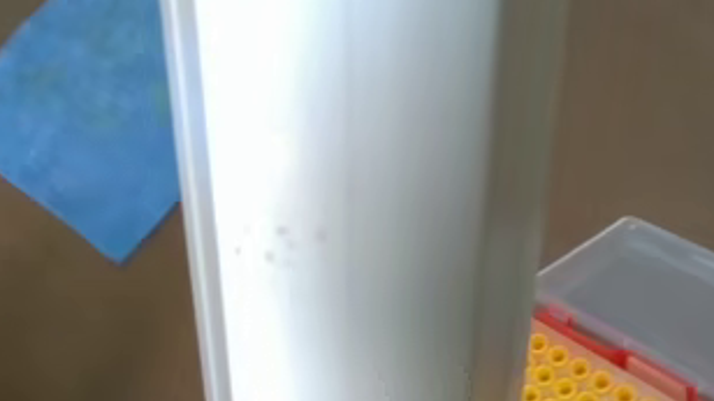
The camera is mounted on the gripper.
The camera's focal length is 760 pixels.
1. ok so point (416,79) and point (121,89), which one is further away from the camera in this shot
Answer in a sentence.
Point (121,89) is the more distant one.
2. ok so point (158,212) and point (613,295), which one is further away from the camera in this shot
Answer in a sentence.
Point (158,212) is the more distant one.
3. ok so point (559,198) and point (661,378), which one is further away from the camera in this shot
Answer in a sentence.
Point (559,198) is the more distant one.
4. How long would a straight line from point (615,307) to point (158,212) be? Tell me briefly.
About 28.5 centimeters, straight-line.
